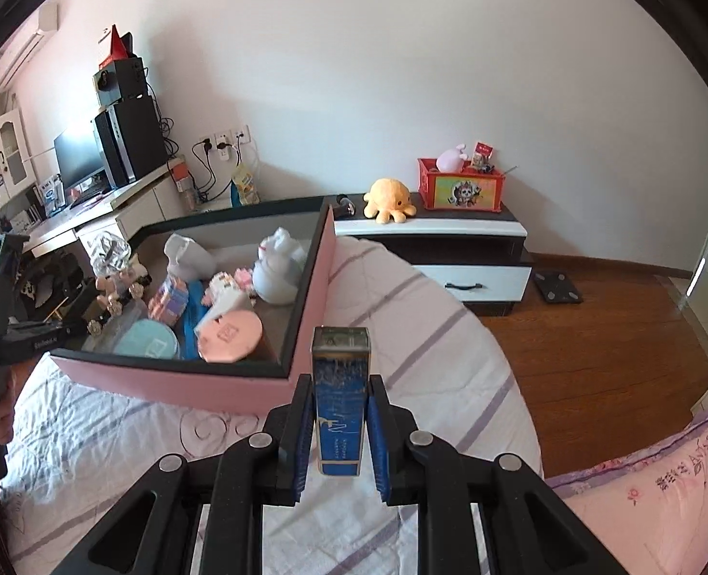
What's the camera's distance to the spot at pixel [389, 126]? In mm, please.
About 1109mm from the camera.

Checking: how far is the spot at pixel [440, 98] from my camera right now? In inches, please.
It's 40.0in away.

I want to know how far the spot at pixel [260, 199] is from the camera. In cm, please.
Close to 132.7cm.

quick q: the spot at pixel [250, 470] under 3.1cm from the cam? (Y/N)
N

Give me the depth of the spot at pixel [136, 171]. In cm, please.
I'd say 90.2cm.

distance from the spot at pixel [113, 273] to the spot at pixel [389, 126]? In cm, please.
That's roughly 116.0cm.

